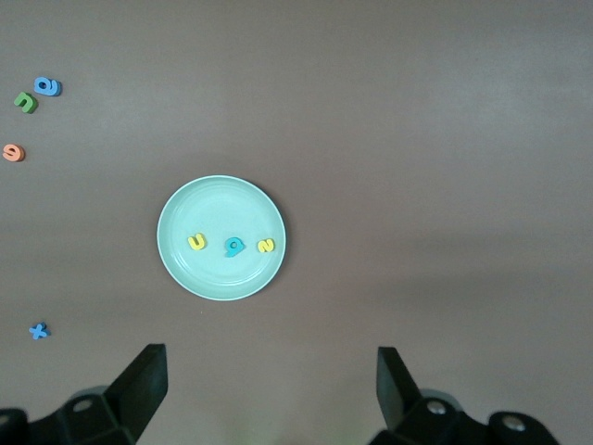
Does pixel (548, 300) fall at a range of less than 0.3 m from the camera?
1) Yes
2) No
2
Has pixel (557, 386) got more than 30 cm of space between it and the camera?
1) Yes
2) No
1
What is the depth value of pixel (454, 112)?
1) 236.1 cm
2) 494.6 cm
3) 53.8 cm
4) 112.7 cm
3
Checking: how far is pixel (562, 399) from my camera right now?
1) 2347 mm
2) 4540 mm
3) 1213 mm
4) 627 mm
4
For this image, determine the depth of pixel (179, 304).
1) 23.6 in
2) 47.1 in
1
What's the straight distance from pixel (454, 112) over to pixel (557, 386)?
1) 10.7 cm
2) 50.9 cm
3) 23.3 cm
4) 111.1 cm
2
